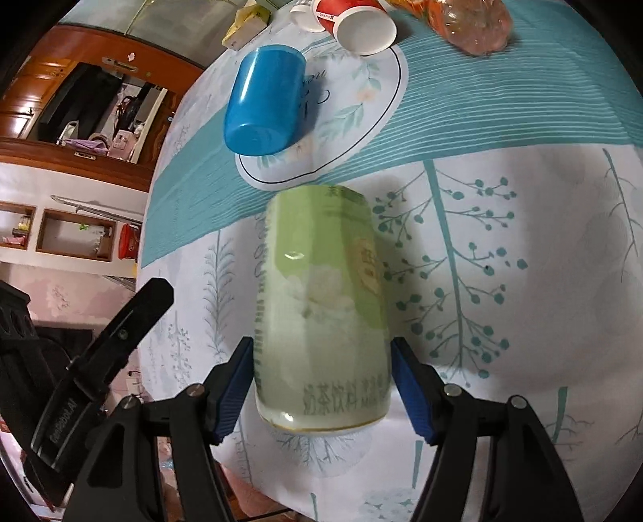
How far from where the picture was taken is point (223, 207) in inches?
9.53

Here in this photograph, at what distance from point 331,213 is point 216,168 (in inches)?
9.60

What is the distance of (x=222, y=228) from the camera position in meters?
0.238

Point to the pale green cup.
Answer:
(321, 317)

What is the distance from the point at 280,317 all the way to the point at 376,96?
170 mm

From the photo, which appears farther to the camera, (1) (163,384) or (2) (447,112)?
(1) (163,384)

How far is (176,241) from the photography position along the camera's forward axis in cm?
31.6

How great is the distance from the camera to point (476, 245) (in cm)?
10.6

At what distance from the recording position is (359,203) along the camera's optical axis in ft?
0.352

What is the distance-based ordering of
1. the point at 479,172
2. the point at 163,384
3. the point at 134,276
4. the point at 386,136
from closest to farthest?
the point at 479,172, the point at 386,136, the point at 163,384, the point at 134,276

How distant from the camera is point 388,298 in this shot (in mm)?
132

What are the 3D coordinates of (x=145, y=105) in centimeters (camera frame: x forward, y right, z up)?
(101.1, -118.9, 115.3)

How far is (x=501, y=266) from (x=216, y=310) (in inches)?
9.35

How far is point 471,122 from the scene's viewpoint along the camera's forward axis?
0.106m

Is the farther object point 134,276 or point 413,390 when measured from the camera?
point 134,276

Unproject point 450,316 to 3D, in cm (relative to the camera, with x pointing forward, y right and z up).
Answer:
(11.1, 6.4, -2.0)

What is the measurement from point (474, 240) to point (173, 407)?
0.147 m

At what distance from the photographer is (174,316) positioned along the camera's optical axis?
29.9cm
